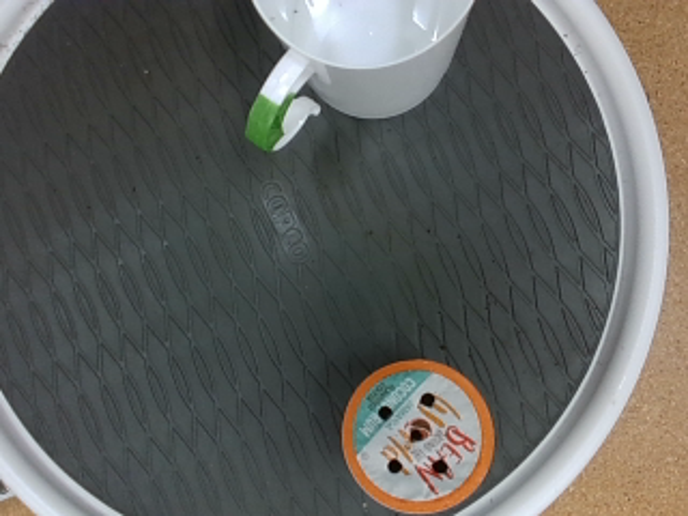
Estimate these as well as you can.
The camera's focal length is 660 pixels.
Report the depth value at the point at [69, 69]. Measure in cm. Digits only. 27.7
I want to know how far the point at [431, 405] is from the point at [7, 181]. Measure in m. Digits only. 0.196
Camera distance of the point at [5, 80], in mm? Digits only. 278
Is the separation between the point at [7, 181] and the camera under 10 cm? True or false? false
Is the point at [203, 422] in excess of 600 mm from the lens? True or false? false
